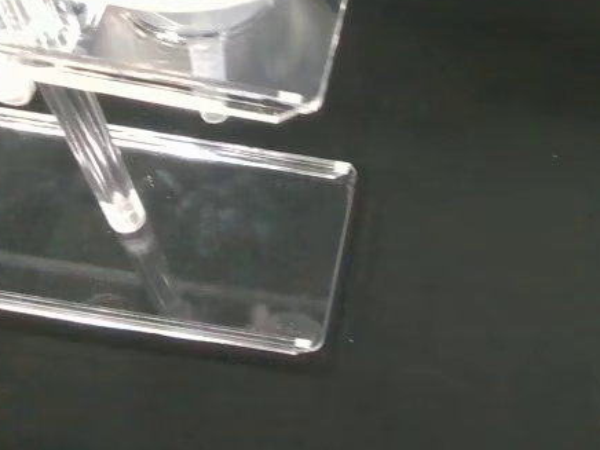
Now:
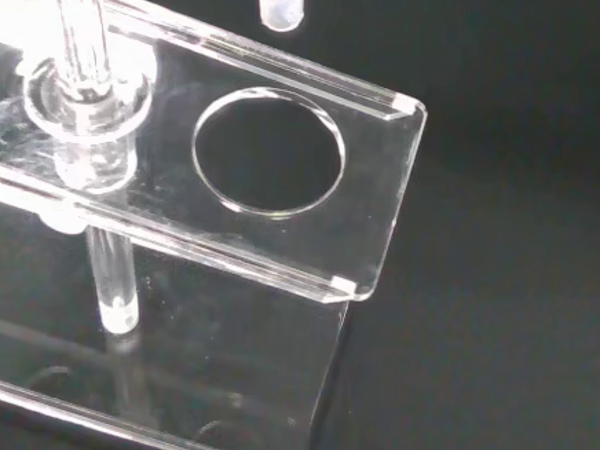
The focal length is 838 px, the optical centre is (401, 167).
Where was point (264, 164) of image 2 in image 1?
hidden
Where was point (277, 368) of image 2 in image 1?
[287, 255]
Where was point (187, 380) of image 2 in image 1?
[195, 273]
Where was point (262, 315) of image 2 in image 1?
[269, 204]
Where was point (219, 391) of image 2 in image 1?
[228, 282]
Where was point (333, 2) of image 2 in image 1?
out of view
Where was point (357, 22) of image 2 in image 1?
out of view
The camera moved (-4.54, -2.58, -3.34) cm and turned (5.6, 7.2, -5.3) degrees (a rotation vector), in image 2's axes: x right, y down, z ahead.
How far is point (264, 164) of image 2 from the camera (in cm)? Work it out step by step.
Same point in image 1: hidden, so can't triangulate
Estimated depth ≈ 46.4 cm
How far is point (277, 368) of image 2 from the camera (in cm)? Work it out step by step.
Same point in image 1: (287, 255)
Lens distortion: small
Without the rotation = (287, 255) rotated by (-5.6, -7.2, 5.3) degrees = (163, 326)
Disparity in x = 163 - 277 = -114 px
Pixels from centre = 163 - 401 = -238 px
Depth = (focal length · move right - pixels from centre · move ahead) / disparity = (838 · (-4.54) - (-238) · (-3.34)) / (-114) = (-3804.52 - 794.92) / (-114) = -4599.44 / (-114) = 40.3 cm
